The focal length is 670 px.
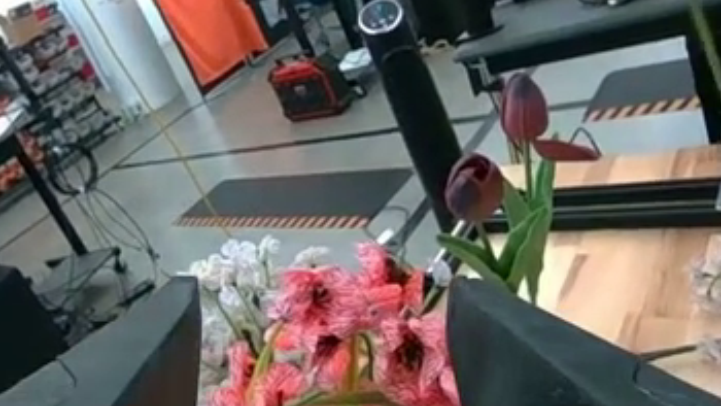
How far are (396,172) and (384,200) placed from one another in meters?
0.264

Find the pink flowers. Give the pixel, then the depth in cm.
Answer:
(342, 367), 21.4 cm

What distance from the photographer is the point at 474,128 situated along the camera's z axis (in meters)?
3.297

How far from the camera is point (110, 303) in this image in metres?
3.197

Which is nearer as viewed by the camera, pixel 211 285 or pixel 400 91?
pixel 211 285

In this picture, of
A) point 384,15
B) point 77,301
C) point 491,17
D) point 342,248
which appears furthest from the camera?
point 77,301

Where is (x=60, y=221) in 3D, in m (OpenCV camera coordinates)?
(-1.639, 0.103, 3.458)

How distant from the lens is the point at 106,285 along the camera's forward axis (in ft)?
11.193

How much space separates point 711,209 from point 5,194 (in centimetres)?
549.7

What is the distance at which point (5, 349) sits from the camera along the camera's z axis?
243.8cm

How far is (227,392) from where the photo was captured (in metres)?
0.226

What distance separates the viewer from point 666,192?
840 mm

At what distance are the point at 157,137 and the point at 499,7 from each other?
4.696 metres

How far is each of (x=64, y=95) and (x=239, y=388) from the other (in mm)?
5699

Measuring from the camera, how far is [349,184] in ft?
11.102

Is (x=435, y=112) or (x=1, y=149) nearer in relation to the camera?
(x=435, y=112)

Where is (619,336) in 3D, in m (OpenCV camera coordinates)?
(0.247, 0.130, 0.692)

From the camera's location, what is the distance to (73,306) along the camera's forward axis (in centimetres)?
325.4
